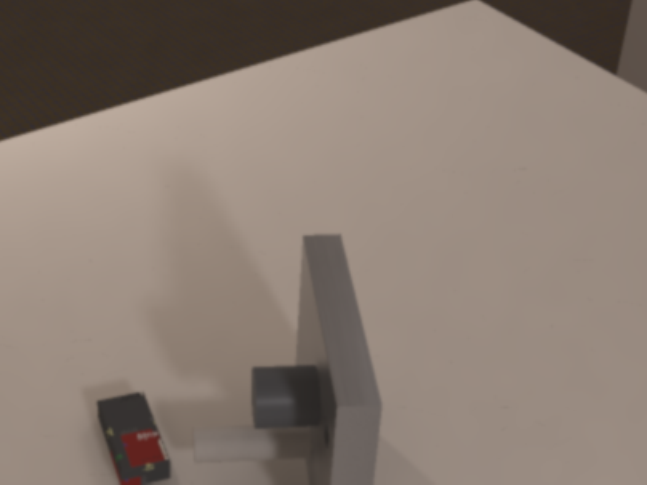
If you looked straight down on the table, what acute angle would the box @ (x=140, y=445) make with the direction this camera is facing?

24°

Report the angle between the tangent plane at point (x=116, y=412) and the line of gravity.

90°

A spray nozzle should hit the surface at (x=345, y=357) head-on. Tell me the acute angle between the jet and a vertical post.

0°

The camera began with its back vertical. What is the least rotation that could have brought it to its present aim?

36°

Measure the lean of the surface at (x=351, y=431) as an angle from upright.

0°

